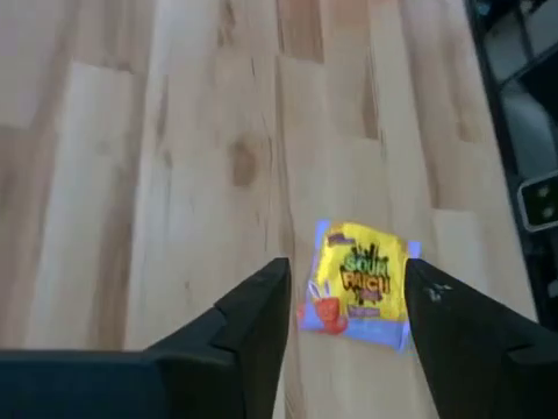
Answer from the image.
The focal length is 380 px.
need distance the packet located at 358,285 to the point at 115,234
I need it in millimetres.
Approximately 151 mm.
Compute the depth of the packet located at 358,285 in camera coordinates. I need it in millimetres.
Approximately 247 mm.
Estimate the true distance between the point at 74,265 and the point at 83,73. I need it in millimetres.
Approximately 120 mm.
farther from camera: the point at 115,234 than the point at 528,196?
Nope.
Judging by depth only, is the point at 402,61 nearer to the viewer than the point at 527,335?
Nope.
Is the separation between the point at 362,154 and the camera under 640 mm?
Yep.
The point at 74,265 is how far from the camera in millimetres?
Approximately 212 mm.
